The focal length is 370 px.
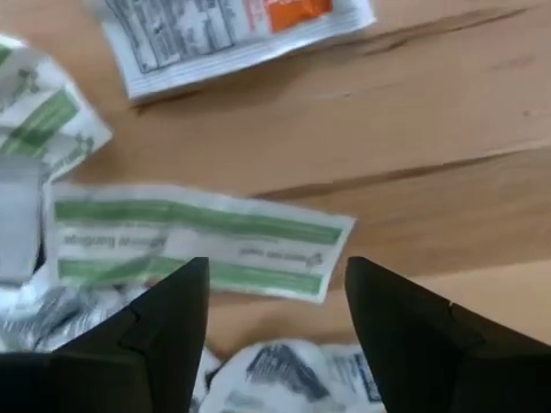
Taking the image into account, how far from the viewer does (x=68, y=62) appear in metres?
0.083

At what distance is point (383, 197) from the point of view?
111 millimetres

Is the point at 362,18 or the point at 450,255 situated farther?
the point at 450,255

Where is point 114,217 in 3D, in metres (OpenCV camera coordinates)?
(-0.046, 0.003, 0.102)

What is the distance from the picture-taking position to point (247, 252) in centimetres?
11.7

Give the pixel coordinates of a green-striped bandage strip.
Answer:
(201, 255)

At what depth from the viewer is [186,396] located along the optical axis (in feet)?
0.263

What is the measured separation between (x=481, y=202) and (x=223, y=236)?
0.255ft

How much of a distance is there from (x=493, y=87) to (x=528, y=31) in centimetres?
1.3

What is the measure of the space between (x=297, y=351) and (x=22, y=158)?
11.1 centimetres

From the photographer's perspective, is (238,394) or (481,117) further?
(238,394)

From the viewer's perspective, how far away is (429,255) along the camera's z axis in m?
0.125

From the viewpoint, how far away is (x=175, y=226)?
4.27 inches

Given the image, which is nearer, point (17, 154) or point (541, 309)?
point (17, 154)

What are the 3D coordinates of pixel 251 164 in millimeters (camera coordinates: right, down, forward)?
(-7, -11, 102)

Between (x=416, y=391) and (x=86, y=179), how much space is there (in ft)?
0.306

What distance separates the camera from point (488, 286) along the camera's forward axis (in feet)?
0.441

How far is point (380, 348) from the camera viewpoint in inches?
3.42
